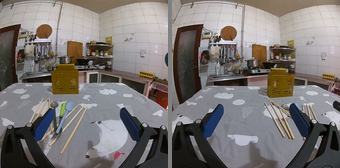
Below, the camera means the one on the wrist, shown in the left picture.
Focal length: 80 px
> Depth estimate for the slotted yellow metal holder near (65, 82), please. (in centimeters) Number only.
43.4
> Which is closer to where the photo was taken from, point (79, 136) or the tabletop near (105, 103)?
point (79, 136)
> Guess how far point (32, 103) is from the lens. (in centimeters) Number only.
31.3
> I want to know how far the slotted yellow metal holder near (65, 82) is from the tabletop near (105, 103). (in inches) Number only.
9.5
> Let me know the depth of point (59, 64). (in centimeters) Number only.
47.7
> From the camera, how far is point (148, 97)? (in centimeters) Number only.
106.1
